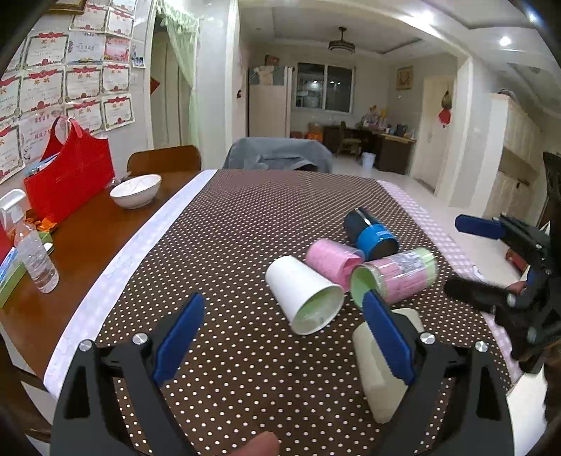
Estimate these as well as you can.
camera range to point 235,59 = 1.8 metres
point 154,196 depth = 0.5 metres
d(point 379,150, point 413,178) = 0.9 metres
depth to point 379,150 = 3.5 metres
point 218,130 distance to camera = 2.1 metres
